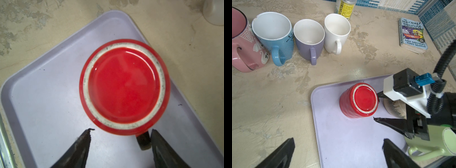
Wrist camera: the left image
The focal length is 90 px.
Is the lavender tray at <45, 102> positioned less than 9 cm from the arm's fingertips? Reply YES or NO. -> NO
